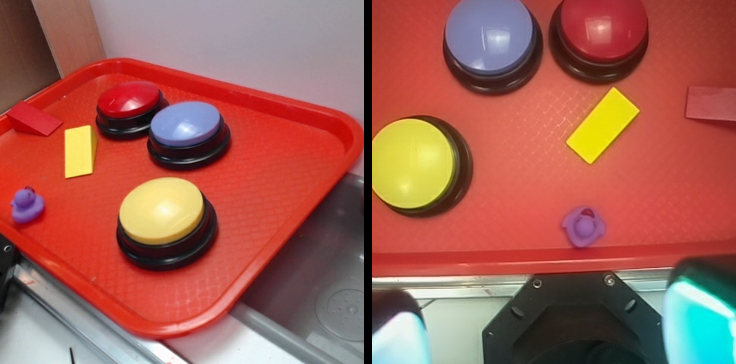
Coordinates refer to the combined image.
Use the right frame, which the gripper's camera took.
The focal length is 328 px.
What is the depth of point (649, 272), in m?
0.28
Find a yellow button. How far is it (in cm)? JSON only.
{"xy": [412, 164], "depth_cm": 24.9}
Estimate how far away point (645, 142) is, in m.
0.29
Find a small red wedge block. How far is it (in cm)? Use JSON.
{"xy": [726, 104], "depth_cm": 28.1}
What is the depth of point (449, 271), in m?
0.27
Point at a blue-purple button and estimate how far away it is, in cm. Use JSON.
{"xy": [491, 35], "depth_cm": 25.8}
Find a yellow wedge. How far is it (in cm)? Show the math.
Position in the image: (603, 125)
Edge pixels: (576, 154), (626, 99)
Size in the image = √((626 − 576)² + (154 − 99)²) = 74 px
Real size ≈ 6.2 cm
Depth = focal length × real size ÷ size in the image = 328 × 6.2 ÷ 74 = 27.5 cm
